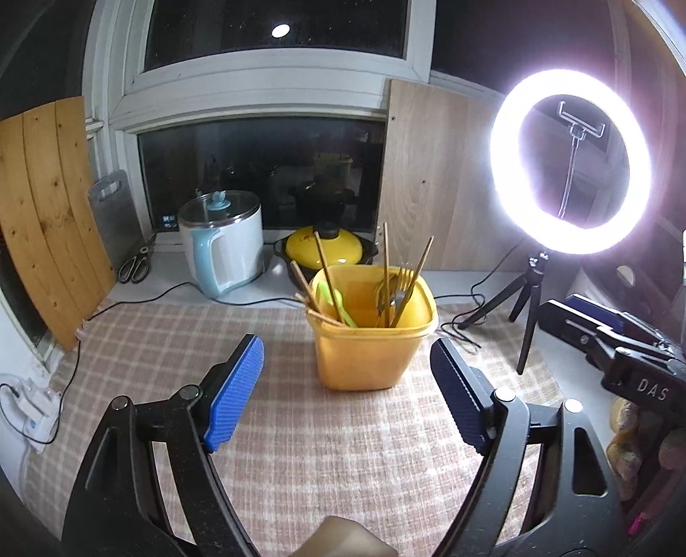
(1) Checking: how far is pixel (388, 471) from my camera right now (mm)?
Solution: Around 244mm.
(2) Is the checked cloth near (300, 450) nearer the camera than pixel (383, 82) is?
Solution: Yep.
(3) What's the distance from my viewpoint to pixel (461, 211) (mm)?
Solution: Around 541mm.
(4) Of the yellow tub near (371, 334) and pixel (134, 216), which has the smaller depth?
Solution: The yellow tub near (371, 334).
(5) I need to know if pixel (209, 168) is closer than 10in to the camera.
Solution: Nope.
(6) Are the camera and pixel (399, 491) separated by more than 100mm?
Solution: Yep.
